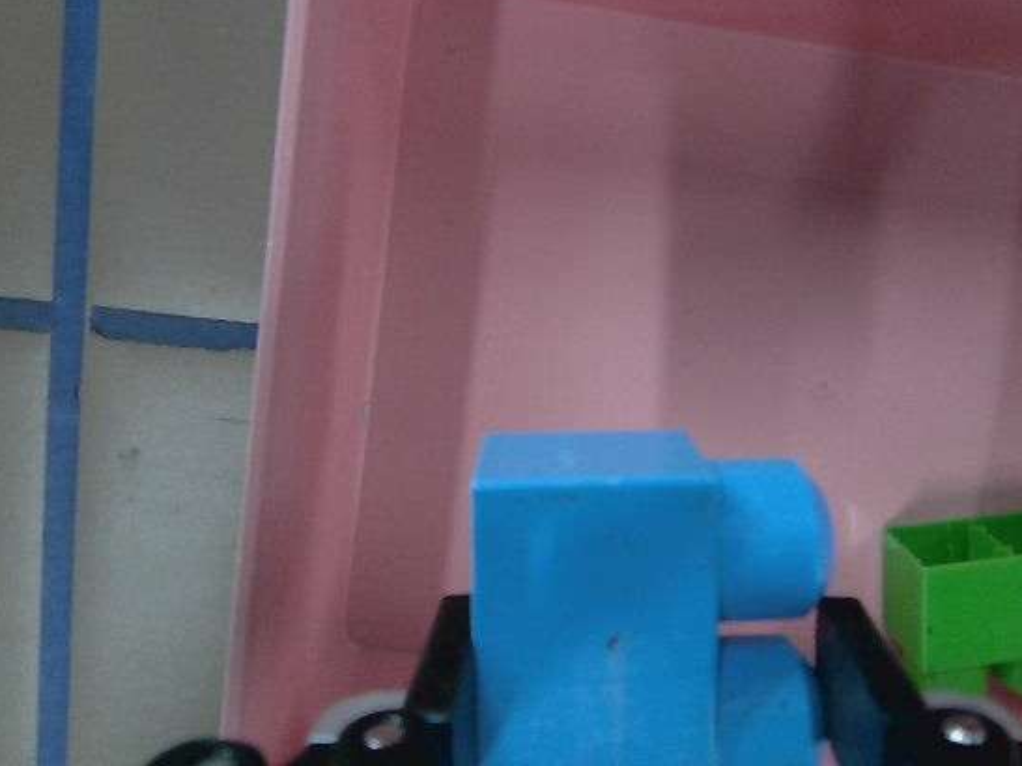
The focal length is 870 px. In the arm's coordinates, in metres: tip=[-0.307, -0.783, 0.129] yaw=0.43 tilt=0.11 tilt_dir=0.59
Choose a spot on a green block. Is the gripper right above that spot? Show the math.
Green block: at (985, 593)
Spot straight below the gripper: (660, 631)
Error right in the image ≈ 0.127 m
Error up in the image ≈ -0.046 m (as if seen from straight overhead; perspective puts the point's pixel above the landing spot)
Image right, in the arm's axes = (cos(yaw), sin(yaw)) = (cos(0.43), sin(0.43)) = (0.909, 0.417)
Image up, in the arm's axes = (-sin(yaw), cos(yaw)) = (-0.417, 0.909)
Move = error right × image right + error up × image up = 0.127 × (0.909, 0.417) + (-0.046) × (-0.417, 0.909) = (0.135, 0.011) m
Target = tip + move = (-0.307, -0.783) + (0.135, 0.011) = (-0.172, -0.772) m
Distance to move = √(0.135² + 0.011²) = 0.135 m
Lined up (within 0.02 m)? 0.135 ≥ 0.02, so no
